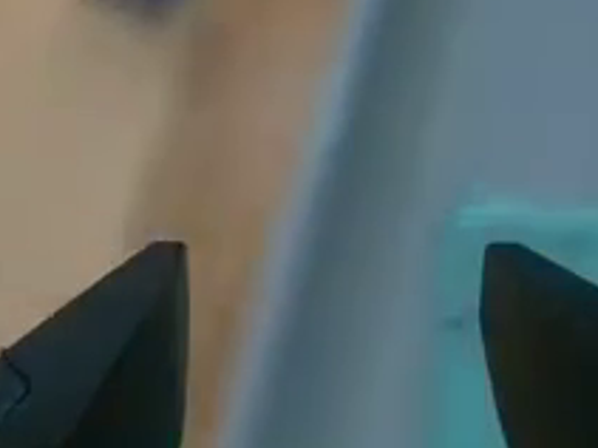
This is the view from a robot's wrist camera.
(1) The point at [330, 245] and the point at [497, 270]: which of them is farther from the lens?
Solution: The point at [330, 245] sits farther back.
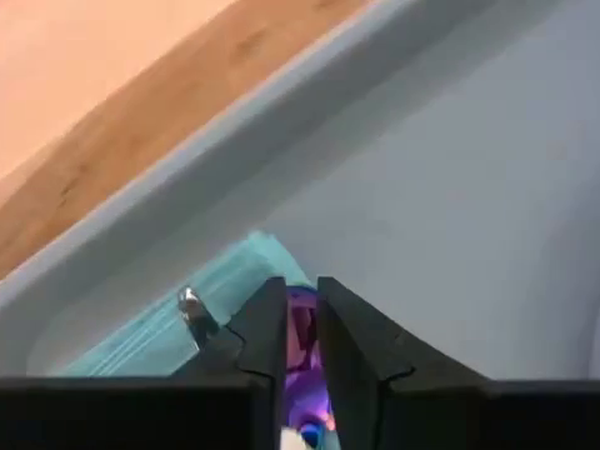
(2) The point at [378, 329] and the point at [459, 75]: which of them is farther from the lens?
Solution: The point at [459, 75] sits farther back.
